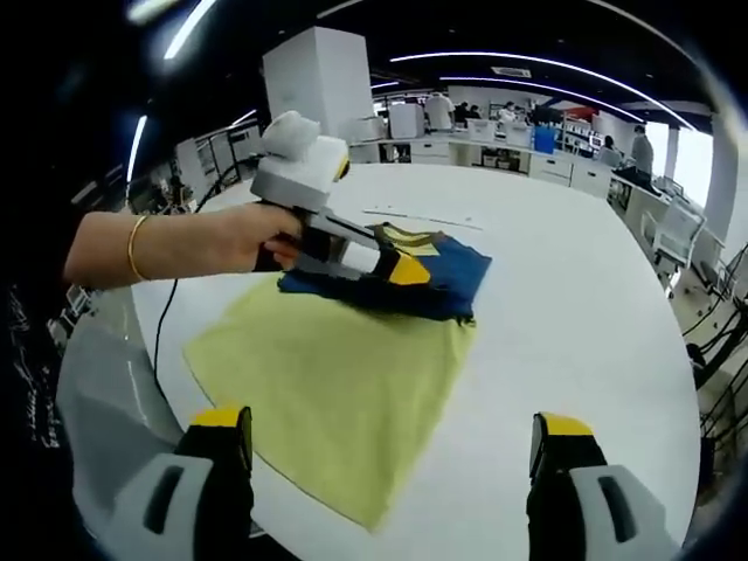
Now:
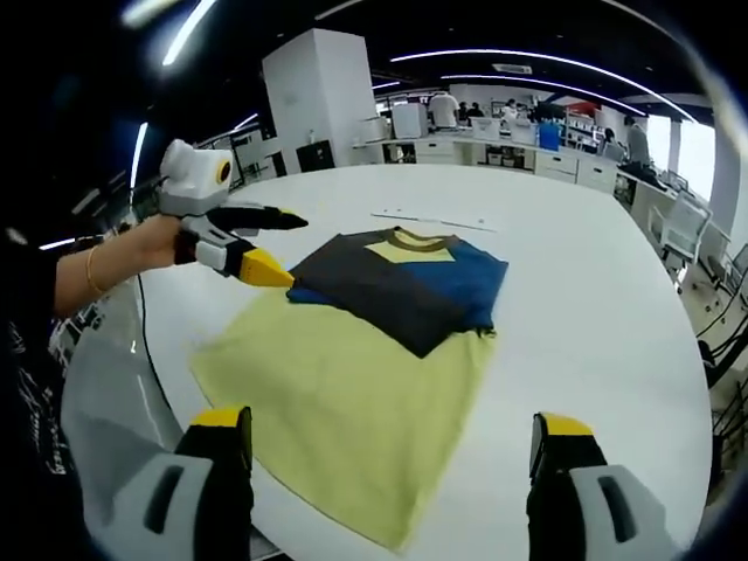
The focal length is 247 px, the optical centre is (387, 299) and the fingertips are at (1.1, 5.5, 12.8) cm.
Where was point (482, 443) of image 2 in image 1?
[458, 427]
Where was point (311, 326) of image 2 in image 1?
[299, 314]
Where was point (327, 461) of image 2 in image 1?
[309, 439]
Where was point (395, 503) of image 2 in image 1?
[372, 483]
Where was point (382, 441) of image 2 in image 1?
[362, 422]
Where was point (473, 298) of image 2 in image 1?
[456, 290]
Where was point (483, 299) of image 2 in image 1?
[465, 291]
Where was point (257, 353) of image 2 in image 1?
[248, 339]
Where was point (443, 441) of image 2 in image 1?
[420, 424]
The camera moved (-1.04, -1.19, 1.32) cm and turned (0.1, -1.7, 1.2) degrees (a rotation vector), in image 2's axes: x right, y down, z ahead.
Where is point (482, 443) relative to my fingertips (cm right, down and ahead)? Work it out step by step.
In image 1: (458, 427)
Lens distortion: too large to triangulate
Depth ≈ 17.2 cm
Right of the camera ≈ 8.0 cm
Down from the camera ≈ 12.2 cm
Offset = (right, down, depth) − fingertips = (8.0, 12.2, 17.2) − (1.1, 5.5, 12.8) = (6.9, 6.7, 4.4) cm
Between the fingers? no
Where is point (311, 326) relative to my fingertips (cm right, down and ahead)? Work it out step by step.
In image 1: (299, 314)
Lens distortion: small
Without the rotation = (299, 314) rotated by (-0.1, 1.7, -1.2) degrees = (307, 316)
Disparity in y = 316 − 326 = -10 px
Pixels from centre = 316 − 299 = 17 px
Depth = (focal length × move down − pixels from centre × move ahead) / disparity = (247 × (-1.19) − 17 × 1.32) / (-10) = (-293.93 − 22.44) / (-10) = -316.37 / (-10) = 31.6 cm
Right of the camera ≈ -10.1 cm
Down from the camera ≈ 3.6 cm
Offset = (right, down, depth) − fingertips = (-10.1, 3.6, 31.6) − (1.1, 5.5, 12.8) = (-11.2, -1.9, 18.8) cm
Between the fingers? no
